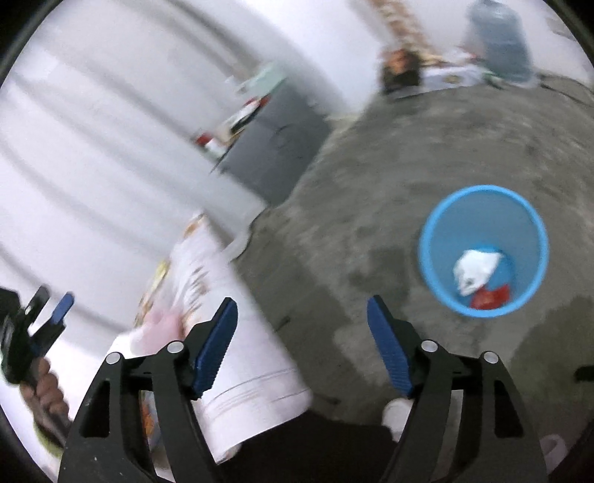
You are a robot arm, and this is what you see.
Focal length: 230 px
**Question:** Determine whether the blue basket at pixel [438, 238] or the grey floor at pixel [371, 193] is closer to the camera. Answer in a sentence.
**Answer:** Between the blue basket at pixel [438, 238] and the grey floor at pixel [371, 193], the one more in the foreground is the blue basket.

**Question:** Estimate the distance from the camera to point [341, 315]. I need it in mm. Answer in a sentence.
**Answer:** From where the picture was taken, point [341, 315] is about 698 millimeters away.

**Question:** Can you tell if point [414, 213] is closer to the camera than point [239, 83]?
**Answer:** yes

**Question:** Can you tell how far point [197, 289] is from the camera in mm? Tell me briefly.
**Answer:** Point [197, 289] appears at a camera distance of 354 millimeters.

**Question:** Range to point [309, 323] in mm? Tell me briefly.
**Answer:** The scene depth at point [309, 323] is 768 millimeters.

